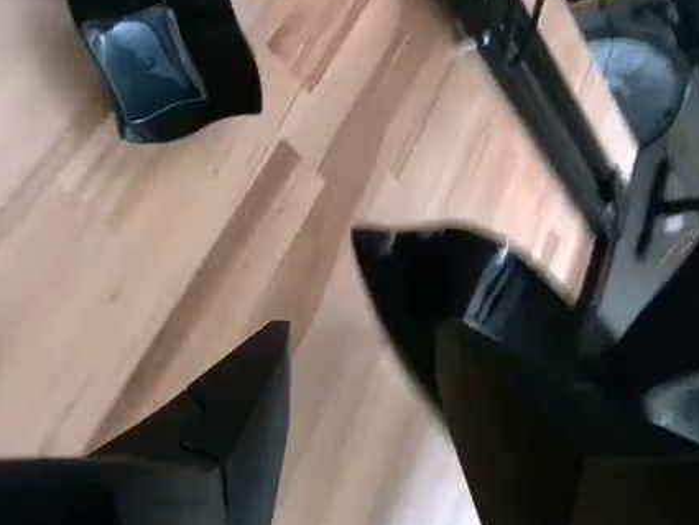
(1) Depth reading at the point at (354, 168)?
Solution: Roughly 0.385 meters
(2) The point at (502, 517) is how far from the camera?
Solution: Roughly 0.079 meters
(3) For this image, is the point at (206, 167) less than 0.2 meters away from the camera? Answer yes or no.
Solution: No
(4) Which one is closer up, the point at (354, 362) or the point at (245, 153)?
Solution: The point at (245, 153)
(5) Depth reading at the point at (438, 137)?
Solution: Roughly 0.452 meters
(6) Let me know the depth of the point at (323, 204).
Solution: Roughly 0.364 meters
